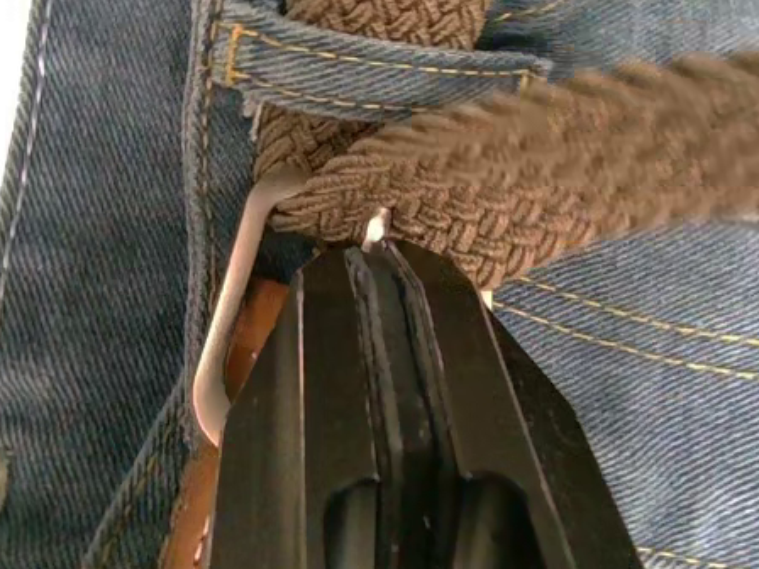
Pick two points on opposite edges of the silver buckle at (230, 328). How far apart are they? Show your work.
Actual size ≈ 3.7 cm
Opposite edges: (199, 423), (284, 167)
Size in pixels = √((284 - 199)² + (423 - 167)²) = 270 px
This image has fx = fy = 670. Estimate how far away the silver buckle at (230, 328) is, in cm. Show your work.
Distance = focal length · actual size / size in pixels = 670 · 3.7 / 270 = 9.2 cm
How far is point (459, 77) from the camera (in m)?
0.10
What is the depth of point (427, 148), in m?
0.09
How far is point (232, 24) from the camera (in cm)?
9.6
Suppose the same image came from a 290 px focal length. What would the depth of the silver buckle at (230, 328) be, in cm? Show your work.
Distance = focal length · actual size / size in pixels = 290 · 3.7 / 270 = 4.0 cm
